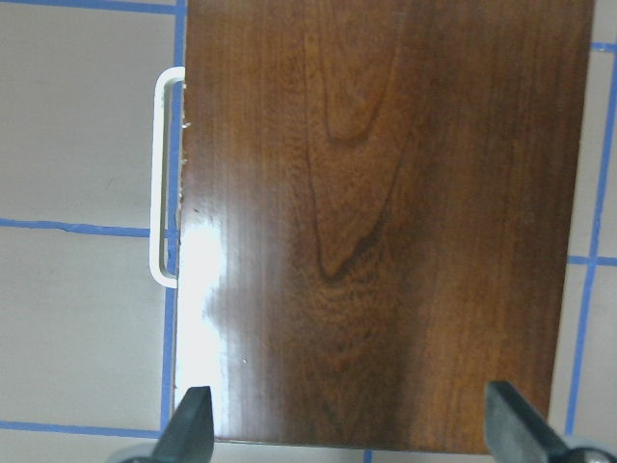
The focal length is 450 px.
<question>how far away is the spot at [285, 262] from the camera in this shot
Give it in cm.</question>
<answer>29.3 cm</answer>
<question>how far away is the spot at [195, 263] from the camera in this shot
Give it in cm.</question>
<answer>29.0 cm</answer>
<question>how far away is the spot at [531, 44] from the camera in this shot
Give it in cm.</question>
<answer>28.4 cm</answer>
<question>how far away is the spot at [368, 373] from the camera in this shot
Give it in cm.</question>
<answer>30.2 cm</answer>
